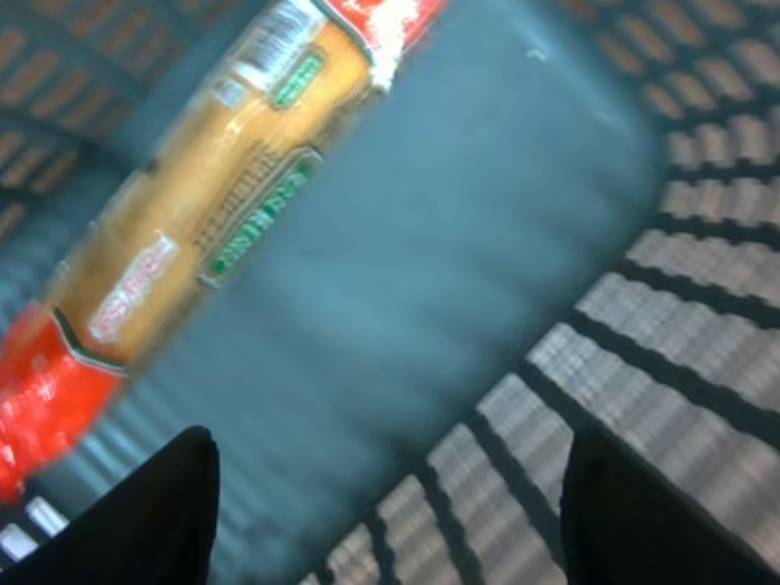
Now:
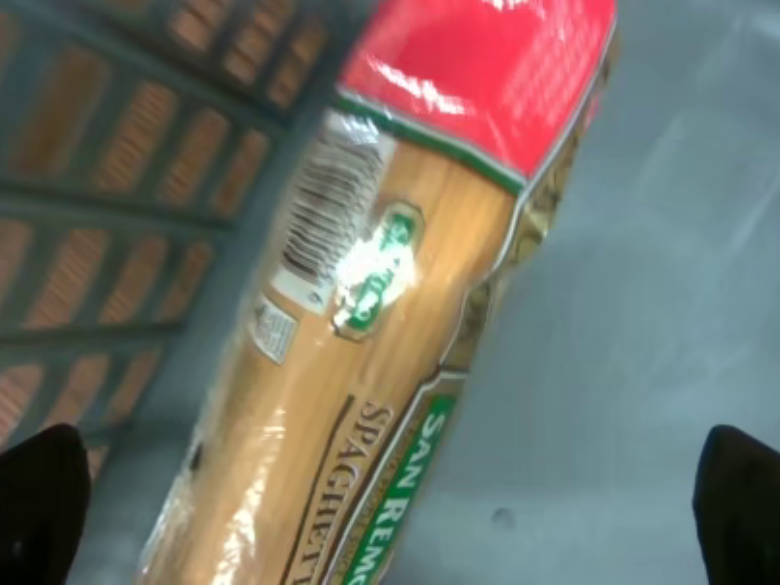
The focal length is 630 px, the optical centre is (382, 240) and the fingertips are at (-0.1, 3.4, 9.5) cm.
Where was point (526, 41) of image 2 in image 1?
out of view
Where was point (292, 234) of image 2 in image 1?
[254, 47]
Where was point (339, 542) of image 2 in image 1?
[228, 223]
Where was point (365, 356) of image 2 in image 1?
[276, 120]
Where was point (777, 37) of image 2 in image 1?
[522, 34]
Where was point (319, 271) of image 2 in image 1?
[267, 68]
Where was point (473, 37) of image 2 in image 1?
out of view
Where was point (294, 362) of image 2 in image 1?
[240, 110]
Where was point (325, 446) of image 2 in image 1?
[239, 164]
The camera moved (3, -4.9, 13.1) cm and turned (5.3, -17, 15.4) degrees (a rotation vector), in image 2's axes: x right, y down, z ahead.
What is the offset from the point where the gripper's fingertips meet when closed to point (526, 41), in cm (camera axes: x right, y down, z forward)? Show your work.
Same point in image 1: out of view, so can't triangulate
Depth ≈ 14.0 cm
Right of the camera = (x - centre x) · depth / focal length = (526 - 382) · 14.0 / 630 = 3.2 cm
Down from the camera = (y - centre y) · depth / focal length = (41 - 240) · 14.0 / 630 = -4.4 cm
Offset = (right, down, depth) - fingertips = (3.2, -4.4, 14.0) - (-0.1, 3.4, 9.5) = (3.3, -7.8, 4.5) cm
Between the fingers? no
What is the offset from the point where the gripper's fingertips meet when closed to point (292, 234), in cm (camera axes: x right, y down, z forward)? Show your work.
Same point in image 1: (254, 47)
Lens distortion: small
Corrected for the turn = (254, 47) rotated by (-5.3, 17, -15.4) degrees = (405, 127)
Disparity in x = 405 - 292 = 113 px
Pixels from centre = 405 - 382 = 23 px
Depth = (focal length · move right - pixels from centre · move ahead) / disparity = (630 · 3 - 23 · 13.1) / 113 = (1890 - 301.3) / 113 = 1588.7 / 113 = 14.1 cm
Right of the camera = (x - centre x) · depth / focal length = (292 - 382) · 14.1 / 630 = -2.0 cm
Down from the camera = (y - centre y) · depth / focal length = (234 - 240) · 14.1 / 630 = -0.1 cm
Offset = (right, down, depth) - fingertips = (-2.0, -0.1, 14.1) - (-0.1, 3.4, 9.5) = (-1.9, -3.5, 4.6) cm
Between the fingers? no
